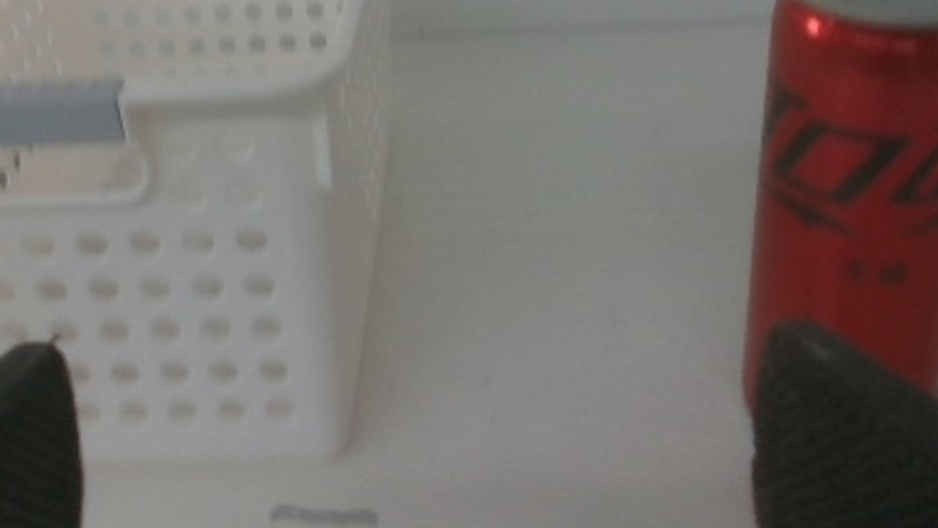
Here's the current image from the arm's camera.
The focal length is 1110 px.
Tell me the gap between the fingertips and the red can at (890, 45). approx. 18.3 cm
